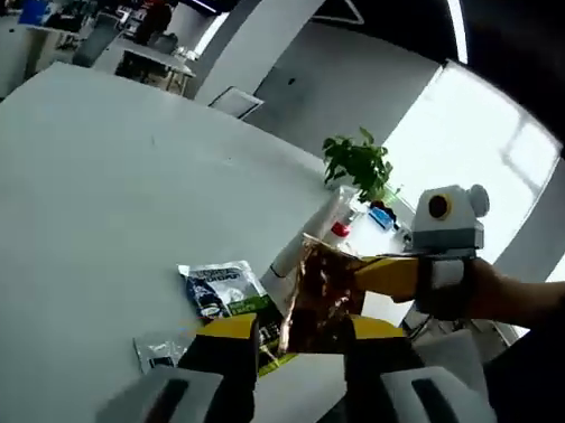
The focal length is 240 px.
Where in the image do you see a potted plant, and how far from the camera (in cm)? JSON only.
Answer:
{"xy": [357, 161], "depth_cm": 101.5}

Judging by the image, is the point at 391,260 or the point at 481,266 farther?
the point at 481,266

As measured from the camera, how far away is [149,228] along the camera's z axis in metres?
0.289

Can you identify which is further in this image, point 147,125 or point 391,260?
point 147,125

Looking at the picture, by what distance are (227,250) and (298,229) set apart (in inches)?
9.57

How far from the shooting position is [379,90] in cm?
247.6

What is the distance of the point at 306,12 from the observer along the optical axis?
230.4cm

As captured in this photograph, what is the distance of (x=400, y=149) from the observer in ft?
7.767

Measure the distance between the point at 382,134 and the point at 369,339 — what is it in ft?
9.182

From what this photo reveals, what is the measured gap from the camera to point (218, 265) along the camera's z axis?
0.318 m

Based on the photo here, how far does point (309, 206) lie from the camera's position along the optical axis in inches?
29.77

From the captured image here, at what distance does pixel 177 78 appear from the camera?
2.623 metres

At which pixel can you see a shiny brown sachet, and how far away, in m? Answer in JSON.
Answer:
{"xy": [322, 292], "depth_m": 0.135}

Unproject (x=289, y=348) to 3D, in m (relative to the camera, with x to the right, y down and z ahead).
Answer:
(0.004, 0.081, 0.123)

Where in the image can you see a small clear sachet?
(159, 353)

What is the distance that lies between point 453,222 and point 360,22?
148.06 inches

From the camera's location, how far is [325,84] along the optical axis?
2.911 m

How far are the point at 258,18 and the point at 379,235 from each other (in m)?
2.744

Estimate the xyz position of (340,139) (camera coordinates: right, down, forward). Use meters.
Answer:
(0.295, -0.372, 1.151)

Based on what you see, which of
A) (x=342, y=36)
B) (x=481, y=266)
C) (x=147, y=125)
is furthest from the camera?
(x=342, y=36)
